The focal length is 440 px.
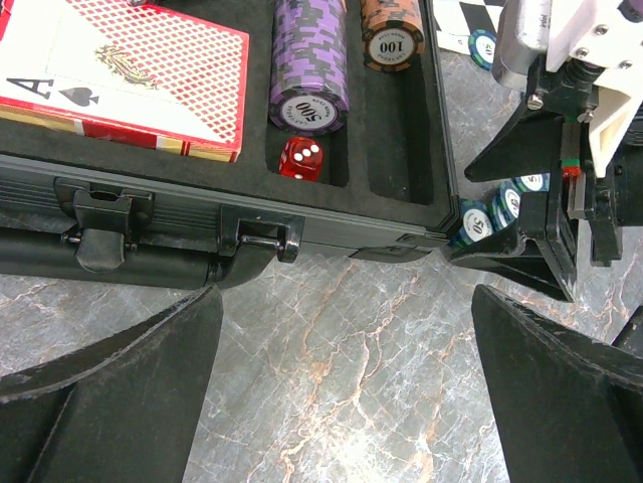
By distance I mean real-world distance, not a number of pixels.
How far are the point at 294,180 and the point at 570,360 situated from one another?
0.460 ft

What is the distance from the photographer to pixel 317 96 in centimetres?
20.3

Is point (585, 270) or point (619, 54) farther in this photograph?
point (585, 270)

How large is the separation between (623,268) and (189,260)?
369mm

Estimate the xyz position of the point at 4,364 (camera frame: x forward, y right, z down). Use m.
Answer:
(0.195, -0.136, 0.053)

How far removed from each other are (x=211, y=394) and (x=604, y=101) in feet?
0.716

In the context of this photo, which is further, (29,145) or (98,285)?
(98,285)

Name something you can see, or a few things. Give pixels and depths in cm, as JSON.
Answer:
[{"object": "red deck", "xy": [111, 75], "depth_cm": 17.3}]

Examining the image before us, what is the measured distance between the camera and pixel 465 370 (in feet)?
0.909

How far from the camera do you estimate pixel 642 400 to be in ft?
0.197

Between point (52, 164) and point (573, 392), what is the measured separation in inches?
6.94

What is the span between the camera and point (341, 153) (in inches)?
8.68

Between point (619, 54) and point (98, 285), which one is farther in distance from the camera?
point (98, 285)

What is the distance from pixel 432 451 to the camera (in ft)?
0.829

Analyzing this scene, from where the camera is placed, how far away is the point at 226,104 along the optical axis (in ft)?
0.617

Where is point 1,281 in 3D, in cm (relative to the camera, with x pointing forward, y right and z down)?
(20.3, -14.3, 1.8)

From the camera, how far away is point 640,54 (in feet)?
0.442

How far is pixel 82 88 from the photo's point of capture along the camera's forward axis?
0.168m
